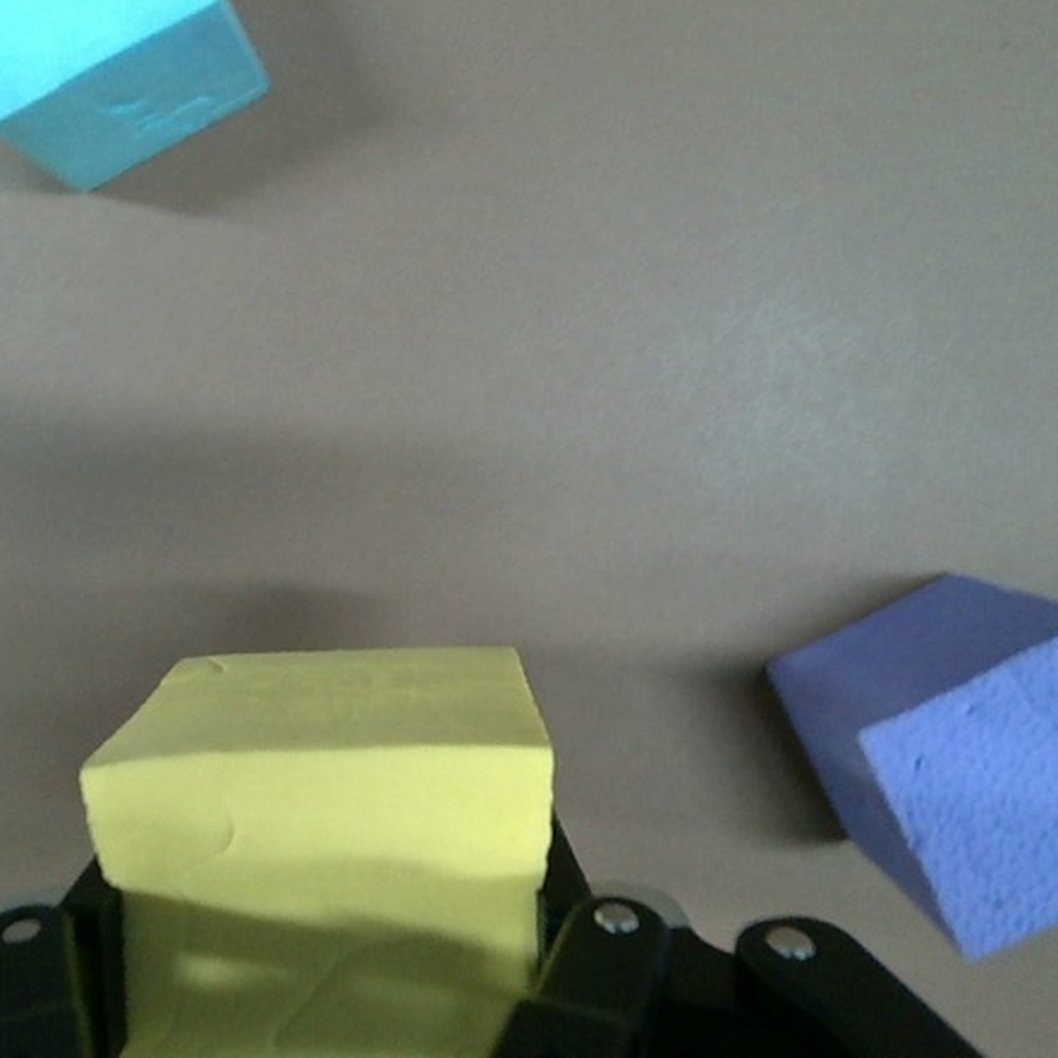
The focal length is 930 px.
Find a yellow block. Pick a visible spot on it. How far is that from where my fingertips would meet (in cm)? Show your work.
Where the fingertips would meet: pixel (344, 824), depth ≈ 16.4 cm
Yellow block: pixel (321, 824), depth ≈ 12.1 cm
Ahead = object depth - fingertip depth = 12.1 - 16.4 = -4.3 cm
Right of the fingertips ≈ 0.0 cm
Down from the fingertips ≈ -1.6 cm
Straight-line distance = sqrt(ahead^2 + right^2 + down^2) = sqrt((-4.3)^2 + 0.0^2 + (-1.6)^2) = 4.6 cm
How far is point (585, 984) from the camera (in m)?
0.097
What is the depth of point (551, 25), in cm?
25.6
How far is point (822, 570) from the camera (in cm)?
26.2
